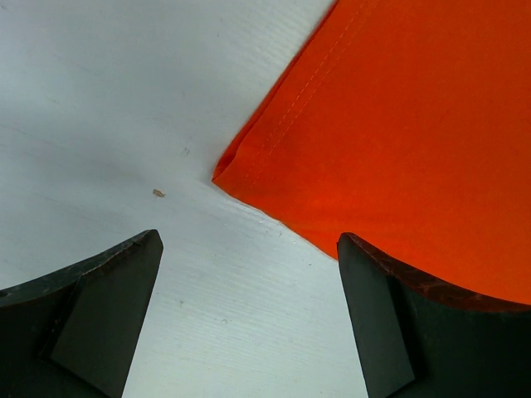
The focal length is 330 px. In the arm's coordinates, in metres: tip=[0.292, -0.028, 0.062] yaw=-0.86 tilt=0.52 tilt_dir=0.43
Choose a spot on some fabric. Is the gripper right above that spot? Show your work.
Fabric: at (390, 137)
Spot straight below the gripper: (238, 201)
Offset right in the image ~ 0.087 m
Offset up in the image ~ 0.036 m
Image right, in the arm's axes = (cos(yaw), sin(yaw)) = (cos(-0.86), sin(-0.86)) = (0.652, -0.758)
Image up, in the arm's axes = (-sin(yaw), cos(yaw)) = (0.758, 0.652)
Move = offset right * image right + offset up * image up = 0.087 * (0.652, -0.758) + 0.036 * (0.758, 0.652) = (0.084, -0.042) m
Target = tip + move = (0.292, -0.028) + (0.084, -0.042) = (0.376, -0.070) m
Distance to move = sqrt(0.084**2 + (-0.042)**2) = 0.094 m
Lined up (within 0.02 m)? 0.094 >= 0.02, so no
